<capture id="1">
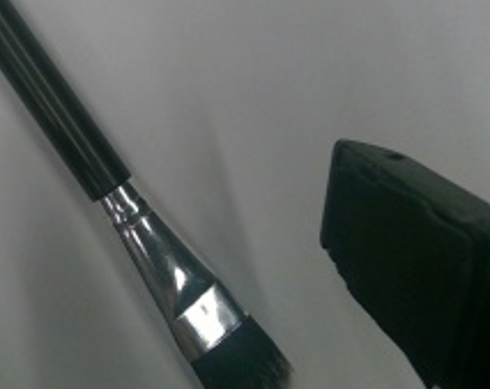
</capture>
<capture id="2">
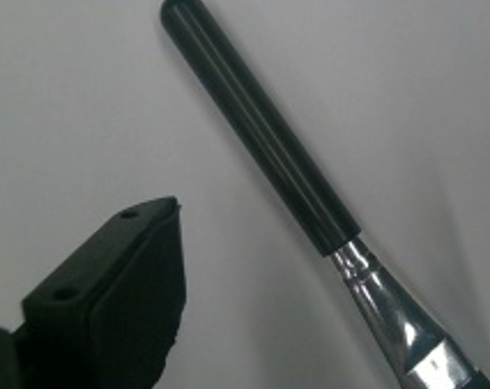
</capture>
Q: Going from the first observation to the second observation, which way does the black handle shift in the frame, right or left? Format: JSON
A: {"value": "right"}
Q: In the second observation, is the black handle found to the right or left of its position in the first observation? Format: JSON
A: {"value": "right"}
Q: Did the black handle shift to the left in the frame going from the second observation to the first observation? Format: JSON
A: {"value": "yes"}
